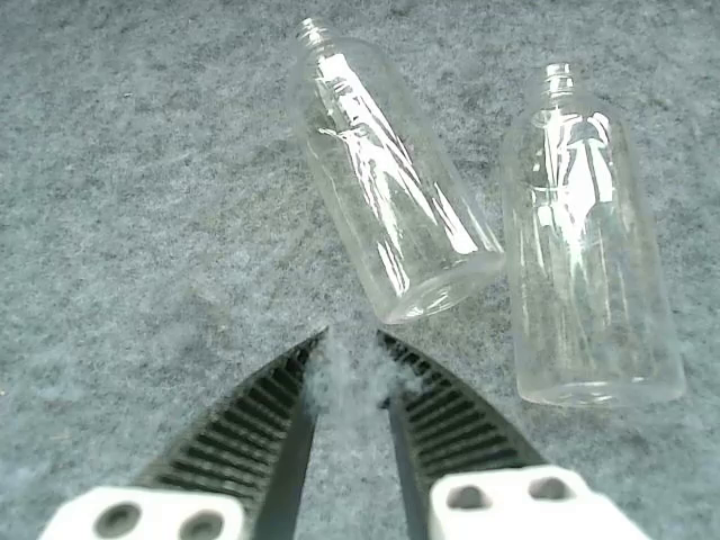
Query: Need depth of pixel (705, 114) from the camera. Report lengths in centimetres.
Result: 19.6 centimetres.
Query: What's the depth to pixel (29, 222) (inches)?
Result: 7.4 inches.
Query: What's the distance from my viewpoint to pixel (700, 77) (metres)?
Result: 0.203 metres.
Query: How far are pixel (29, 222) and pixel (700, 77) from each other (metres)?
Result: 0.265 metres.
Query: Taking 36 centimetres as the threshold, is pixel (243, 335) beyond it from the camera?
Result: No.
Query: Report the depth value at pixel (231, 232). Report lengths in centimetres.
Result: 18.4 centimetres.
